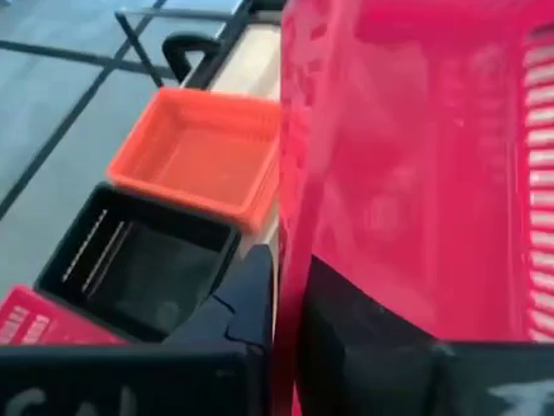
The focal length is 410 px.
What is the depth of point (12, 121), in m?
2.264
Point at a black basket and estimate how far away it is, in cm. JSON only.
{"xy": [142, 258], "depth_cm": 40.2}
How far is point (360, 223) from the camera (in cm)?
18.1
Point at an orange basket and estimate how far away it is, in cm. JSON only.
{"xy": [195, 160], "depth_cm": 42.9}
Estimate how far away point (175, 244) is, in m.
0.397
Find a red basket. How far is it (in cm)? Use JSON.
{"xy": [23, 331], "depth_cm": 34.7}
